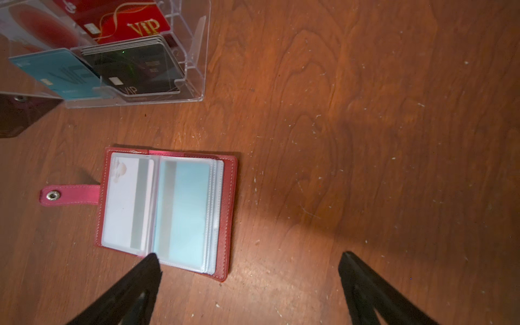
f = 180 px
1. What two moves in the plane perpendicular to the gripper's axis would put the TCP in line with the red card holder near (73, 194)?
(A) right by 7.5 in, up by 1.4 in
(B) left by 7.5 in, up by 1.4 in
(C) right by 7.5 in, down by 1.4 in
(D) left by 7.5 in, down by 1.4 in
D
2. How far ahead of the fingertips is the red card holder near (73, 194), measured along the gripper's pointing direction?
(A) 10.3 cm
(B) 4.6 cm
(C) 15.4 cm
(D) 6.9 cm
A
